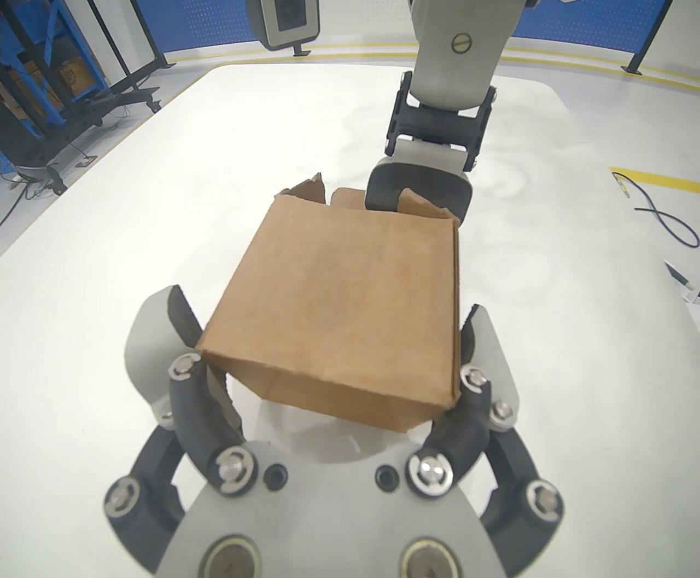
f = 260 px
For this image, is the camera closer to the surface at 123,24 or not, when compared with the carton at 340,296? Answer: No.
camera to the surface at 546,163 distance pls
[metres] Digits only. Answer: 0.266
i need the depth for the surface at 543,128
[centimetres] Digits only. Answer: 30.6
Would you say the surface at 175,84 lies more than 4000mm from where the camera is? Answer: No.
